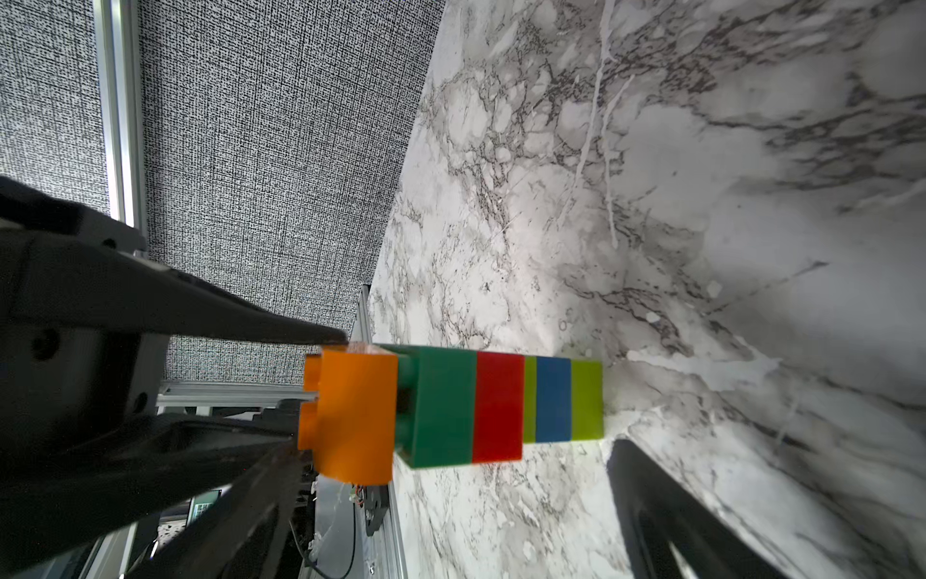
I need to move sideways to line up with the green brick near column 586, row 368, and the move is 59 millimetres to the right.
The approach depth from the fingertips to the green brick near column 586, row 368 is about 50 millimetres.
